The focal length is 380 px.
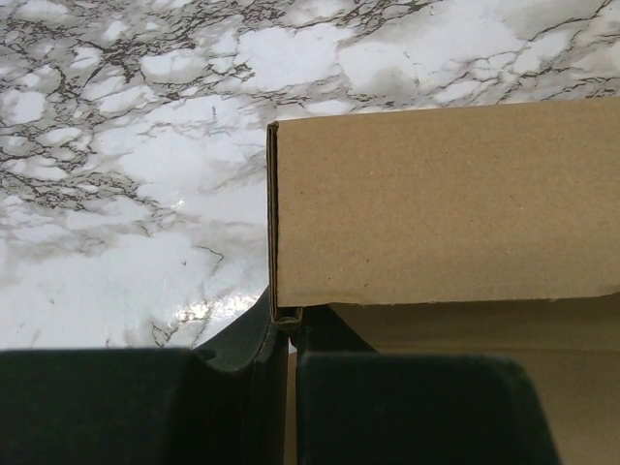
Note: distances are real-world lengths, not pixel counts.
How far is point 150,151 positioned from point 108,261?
2.47 inches

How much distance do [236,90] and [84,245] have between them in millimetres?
116

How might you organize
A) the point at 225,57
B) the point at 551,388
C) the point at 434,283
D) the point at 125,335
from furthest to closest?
the point at 225,57
the point at 125,335
the point at 551,388
the point at 434,283

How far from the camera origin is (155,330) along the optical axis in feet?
0.60

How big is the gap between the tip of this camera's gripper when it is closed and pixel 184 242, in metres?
0.07

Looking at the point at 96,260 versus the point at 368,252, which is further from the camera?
the point at 96,260

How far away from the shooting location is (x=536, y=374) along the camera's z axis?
161 millimetres

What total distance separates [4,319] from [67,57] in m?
0.15

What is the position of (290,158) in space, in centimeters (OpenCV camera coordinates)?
(-0.6, -2.0, 9.5)

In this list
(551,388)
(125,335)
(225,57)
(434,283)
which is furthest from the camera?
(225,57)

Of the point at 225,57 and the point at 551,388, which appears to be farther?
the point at 225,57

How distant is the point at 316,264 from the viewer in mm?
85

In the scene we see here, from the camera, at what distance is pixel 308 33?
8.37 inches

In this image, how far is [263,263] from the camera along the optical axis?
0.610ft

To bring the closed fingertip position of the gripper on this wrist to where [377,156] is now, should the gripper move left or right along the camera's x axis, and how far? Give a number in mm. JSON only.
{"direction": "right", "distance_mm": 22}

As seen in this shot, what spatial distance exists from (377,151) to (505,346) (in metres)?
0.12

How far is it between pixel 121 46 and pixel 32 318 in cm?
16.2

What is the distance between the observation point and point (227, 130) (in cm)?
20.4

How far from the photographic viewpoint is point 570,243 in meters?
0.08

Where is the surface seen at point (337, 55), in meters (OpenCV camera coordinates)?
(0.014, -0.100, 0.207)

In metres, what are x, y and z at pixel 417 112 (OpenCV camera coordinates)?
(0.027, -0.032, 0.098)

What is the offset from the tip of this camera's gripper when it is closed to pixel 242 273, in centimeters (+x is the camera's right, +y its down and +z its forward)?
(-2.8, -0.1, 3.7)

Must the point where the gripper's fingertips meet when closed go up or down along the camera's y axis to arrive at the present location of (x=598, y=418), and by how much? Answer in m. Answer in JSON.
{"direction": "down", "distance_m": 0.056}

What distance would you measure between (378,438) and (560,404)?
6.79 inches

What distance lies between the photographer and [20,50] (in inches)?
9.14

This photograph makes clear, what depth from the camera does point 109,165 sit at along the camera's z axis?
0.21 meters

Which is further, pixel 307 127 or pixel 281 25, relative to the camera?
pixel 281 25
